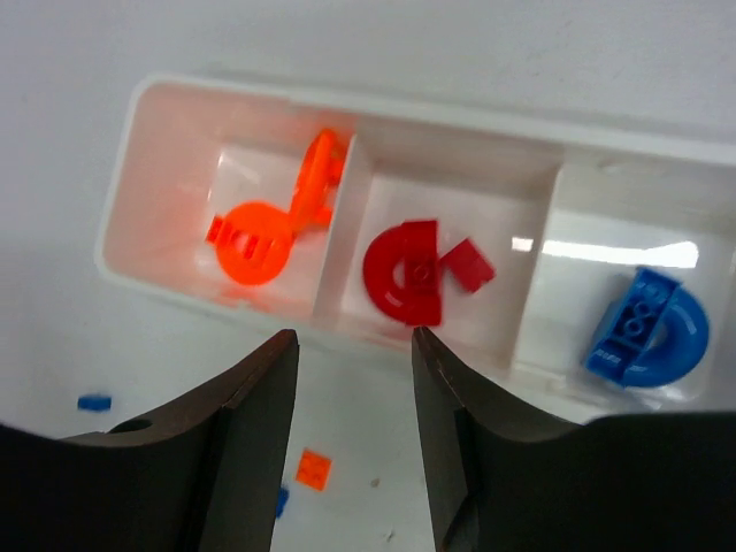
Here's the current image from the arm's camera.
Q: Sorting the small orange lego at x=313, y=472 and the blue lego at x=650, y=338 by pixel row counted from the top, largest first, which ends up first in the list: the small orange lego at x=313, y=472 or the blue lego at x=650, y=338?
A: the small orange lego
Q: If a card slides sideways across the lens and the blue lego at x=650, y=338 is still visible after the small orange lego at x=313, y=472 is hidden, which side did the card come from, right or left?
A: left
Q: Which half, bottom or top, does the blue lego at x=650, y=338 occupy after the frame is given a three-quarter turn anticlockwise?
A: bottom
